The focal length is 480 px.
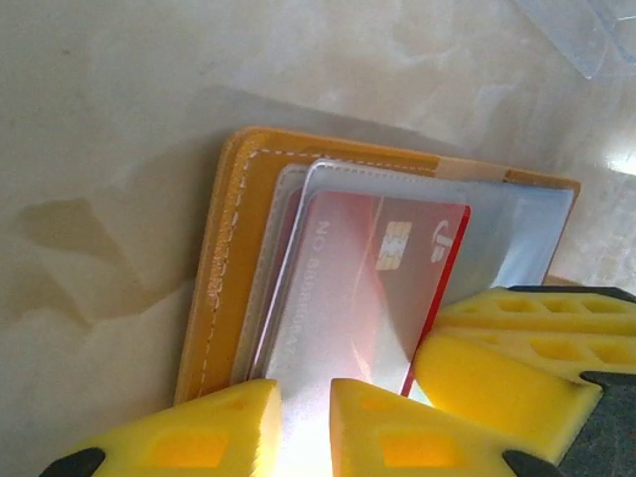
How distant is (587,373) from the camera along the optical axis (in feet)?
0.33

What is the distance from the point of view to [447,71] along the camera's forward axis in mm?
113

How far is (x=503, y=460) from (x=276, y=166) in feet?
0.17

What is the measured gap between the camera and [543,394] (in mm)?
102

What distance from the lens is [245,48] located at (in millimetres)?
73

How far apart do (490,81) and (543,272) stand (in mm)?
82

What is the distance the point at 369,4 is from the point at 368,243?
1.77 inches

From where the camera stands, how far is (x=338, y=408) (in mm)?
79

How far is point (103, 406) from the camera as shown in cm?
7.7

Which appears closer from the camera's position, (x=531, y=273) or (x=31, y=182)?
(x=31, y=182)

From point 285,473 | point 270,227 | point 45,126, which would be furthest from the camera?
point 285,473

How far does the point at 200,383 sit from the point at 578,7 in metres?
0.16

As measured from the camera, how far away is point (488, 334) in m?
0.12

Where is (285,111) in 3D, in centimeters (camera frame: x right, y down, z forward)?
(-0.6, -2.2, 8.3)

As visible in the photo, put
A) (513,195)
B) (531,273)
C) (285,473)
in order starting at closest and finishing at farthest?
1. (285,473)
2. (513,195)
3. (531,273)

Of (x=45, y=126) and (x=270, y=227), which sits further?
(x=270, y=227)

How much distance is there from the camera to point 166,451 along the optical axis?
70 millimetres

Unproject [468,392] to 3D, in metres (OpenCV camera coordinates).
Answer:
(0.035, 0.036, 0.114)

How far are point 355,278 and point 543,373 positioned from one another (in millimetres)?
45

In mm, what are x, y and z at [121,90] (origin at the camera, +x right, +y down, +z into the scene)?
(-26, -20, 62)

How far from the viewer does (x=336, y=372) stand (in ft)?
0.34

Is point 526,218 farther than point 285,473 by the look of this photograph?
Yes

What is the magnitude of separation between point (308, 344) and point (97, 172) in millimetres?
51
